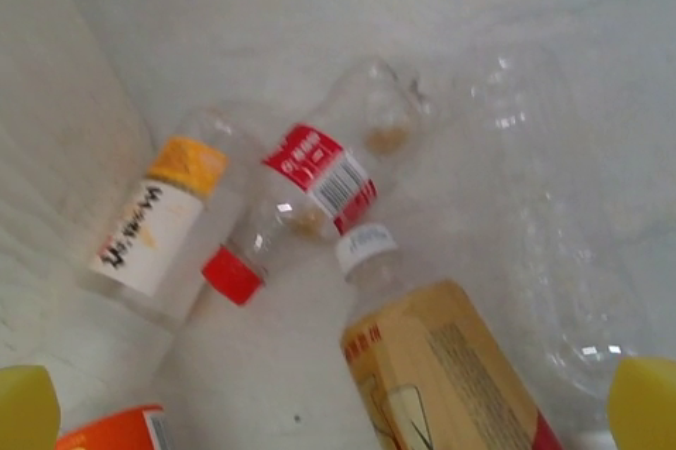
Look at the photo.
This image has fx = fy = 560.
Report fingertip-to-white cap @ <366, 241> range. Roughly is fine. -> About 7 inches from the white cap @ <366, 241>.
